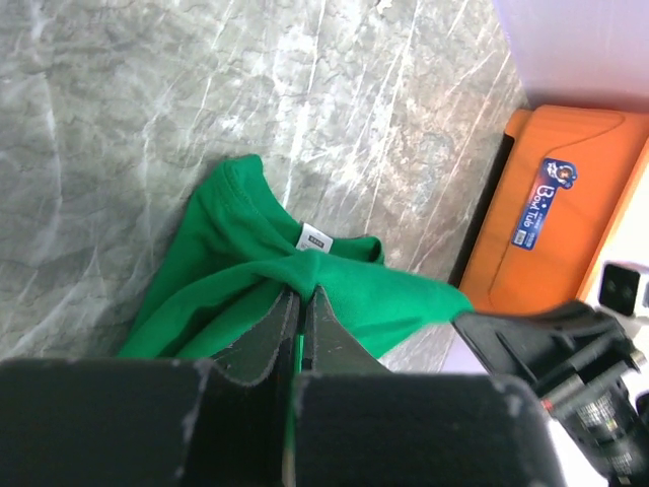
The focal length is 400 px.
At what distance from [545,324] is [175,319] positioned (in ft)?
0.93

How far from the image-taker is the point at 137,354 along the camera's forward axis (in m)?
0.17

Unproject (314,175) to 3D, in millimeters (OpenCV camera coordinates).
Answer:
(-5, -45, 253)

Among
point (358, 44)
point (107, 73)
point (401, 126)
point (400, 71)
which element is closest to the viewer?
point (107, 73)

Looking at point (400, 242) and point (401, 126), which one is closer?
point (401, 126)

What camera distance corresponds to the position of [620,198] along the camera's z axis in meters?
0.46

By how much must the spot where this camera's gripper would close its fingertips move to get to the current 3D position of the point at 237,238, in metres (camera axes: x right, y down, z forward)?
(-0.037, -0.021, 0.049)

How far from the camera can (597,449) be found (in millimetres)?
317

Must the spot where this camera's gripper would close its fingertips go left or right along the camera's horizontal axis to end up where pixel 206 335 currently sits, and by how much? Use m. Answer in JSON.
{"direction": "left", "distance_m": 0.045}

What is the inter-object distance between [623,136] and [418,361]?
41.0 centimetres

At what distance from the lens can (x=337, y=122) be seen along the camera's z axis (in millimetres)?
251

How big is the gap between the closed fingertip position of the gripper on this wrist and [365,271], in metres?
0.05

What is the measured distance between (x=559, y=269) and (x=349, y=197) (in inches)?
13.70

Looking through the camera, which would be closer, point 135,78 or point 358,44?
point 135,78

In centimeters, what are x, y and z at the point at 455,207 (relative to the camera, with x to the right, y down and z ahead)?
(16.8, -4.9, 50.2)

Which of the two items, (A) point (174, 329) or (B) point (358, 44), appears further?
(B) point (358, 44)

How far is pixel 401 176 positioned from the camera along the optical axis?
349mm

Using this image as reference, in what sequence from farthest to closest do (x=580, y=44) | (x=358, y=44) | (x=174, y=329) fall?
(x=580, y=44), (x=358, y=44), (x=174, y=329)

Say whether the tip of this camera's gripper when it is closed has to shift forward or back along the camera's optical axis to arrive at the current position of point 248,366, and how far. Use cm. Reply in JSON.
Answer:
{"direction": "back", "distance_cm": 7.5}

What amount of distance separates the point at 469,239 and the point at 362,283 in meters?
0.47

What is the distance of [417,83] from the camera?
0.31m

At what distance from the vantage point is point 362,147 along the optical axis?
11.19 inches

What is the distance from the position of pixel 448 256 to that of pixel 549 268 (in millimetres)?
124

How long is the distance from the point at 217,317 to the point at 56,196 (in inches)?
3.04

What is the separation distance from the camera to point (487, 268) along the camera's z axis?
0.55m

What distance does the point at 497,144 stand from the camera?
0.55m

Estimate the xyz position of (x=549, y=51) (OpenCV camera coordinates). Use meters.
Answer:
(0.249, -0.214, 0.432)
